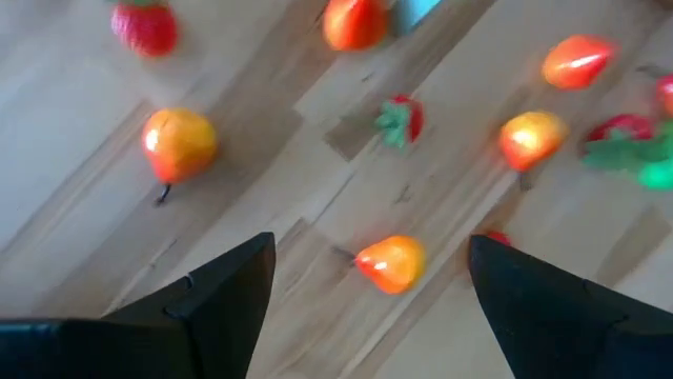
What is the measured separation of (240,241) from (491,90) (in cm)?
17.6

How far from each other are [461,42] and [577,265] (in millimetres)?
174

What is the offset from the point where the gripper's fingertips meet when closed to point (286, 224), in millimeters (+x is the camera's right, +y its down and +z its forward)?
(-39, -1, 82)

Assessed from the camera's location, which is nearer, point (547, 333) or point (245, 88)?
point (547, 333)

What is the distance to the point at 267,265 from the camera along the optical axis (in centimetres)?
9.7

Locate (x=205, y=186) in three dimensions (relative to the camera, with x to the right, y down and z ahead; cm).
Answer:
(-7.0, -0.3, 18.0)

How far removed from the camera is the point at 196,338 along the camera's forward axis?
0.198ft

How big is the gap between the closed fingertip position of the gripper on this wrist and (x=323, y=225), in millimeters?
88

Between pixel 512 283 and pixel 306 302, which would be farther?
pixel 306 302

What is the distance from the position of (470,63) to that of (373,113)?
0.226 feet

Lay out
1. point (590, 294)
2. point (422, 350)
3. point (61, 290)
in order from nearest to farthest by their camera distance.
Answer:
point (590, 294)
point (61, 290)
point (422, 350)

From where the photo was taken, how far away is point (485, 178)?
0.707 ft

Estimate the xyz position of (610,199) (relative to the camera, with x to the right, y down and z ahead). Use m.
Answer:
(0.193, 0.005, 0.239)

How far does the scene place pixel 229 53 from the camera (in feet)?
0.577

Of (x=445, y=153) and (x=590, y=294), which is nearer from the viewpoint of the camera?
(x=590, y=294)

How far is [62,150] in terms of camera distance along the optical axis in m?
0.164

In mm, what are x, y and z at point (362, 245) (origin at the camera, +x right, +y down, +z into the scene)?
(14, 32, 202)

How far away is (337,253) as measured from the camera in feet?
0.653

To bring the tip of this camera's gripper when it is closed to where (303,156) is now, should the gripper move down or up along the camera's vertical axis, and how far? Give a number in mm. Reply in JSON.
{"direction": "up", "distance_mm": 39}

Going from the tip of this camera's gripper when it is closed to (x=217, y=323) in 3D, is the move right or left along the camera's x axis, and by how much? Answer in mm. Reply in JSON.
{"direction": "left", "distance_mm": 35}

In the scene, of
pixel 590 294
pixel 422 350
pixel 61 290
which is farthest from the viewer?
pixel 422 350

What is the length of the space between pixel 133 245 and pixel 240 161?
0.070 metres

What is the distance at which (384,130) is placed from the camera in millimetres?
193

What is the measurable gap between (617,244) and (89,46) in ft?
1.147

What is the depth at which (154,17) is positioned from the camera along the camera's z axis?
0.503 feet

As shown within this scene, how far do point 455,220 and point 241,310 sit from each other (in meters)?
0.165

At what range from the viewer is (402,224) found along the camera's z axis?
0.206m
